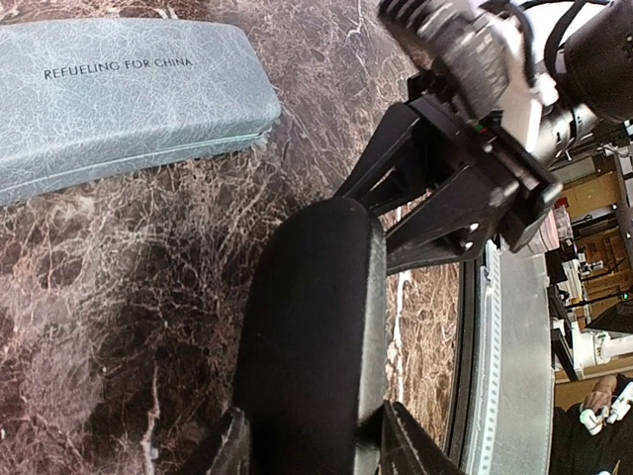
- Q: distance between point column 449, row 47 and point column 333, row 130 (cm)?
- 17.6 centimetres
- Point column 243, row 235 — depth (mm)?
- 170 millimetres
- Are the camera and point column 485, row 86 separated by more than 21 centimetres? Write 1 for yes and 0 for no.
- 0
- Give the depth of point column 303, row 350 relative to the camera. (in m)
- 0.097 metres
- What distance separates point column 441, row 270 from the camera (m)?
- 0.304 metres
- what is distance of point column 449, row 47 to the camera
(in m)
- 0.078 metres
